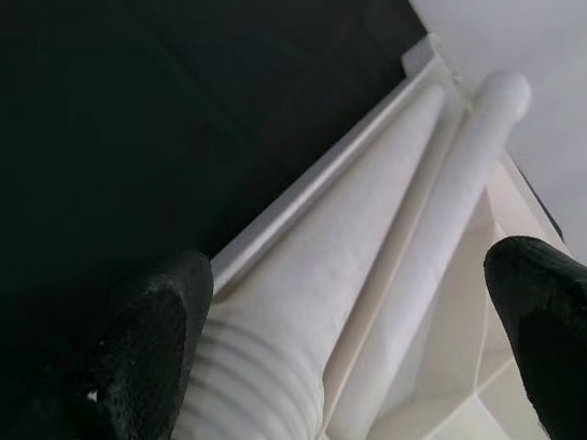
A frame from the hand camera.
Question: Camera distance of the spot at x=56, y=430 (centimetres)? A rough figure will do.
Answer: Approx. 6 cm

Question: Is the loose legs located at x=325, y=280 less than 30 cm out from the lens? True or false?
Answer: True

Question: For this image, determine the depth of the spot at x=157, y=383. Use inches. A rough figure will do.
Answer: Approx. 3 in

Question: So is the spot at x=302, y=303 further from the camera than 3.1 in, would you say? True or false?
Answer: True

